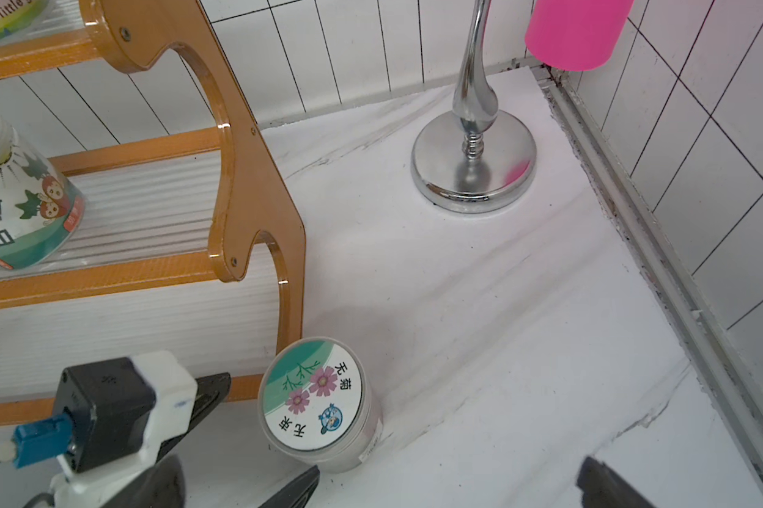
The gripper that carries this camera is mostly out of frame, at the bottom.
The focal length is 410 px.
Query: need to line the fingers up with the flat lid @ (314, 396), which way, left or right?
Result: To grasp the flat lid @ (314, 396), the jaws have to slide left.
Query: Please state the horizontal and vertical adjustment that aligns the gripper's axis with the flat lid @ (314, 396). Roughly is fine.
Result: To line the gripper up with the flat lid @ (314, 396) in its own frame, it should move 48 millimeters to the left and 135 millimeters down.
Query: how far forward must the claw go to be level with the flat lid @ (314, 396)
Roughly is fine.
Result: Along the gripper's pointing direction, the flat lid @ (314, 396) lies ahead of the fingertips by 164 millimeters.
